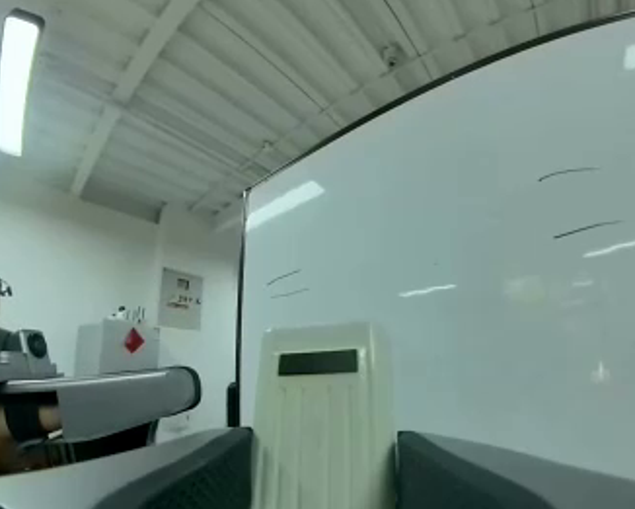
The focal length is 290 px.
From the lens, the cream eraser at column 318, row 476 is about 3.1 inches away.
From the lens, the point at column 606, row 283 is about 10.1 inches away.
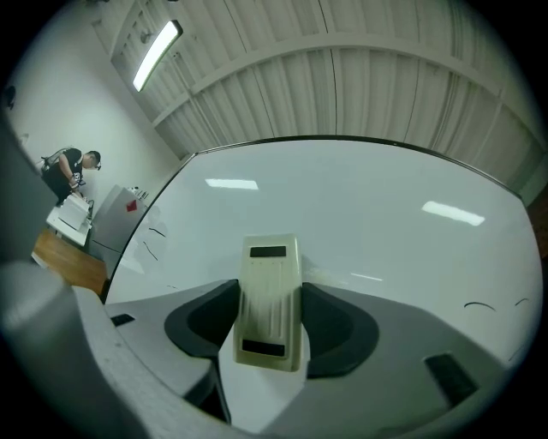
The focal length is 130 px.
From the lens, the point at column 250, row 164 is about 9.7 inches away.
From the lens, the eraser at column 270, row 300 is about 3.5 inches away.
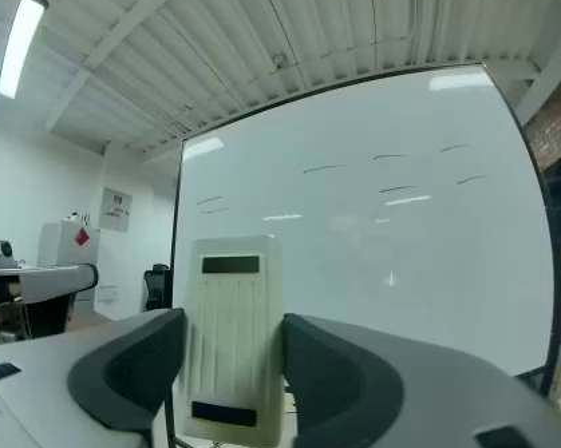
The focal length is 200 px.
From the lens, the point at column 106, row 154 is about 75.8 inches away.
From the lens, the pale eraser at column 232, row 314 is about 3.7 inches away.
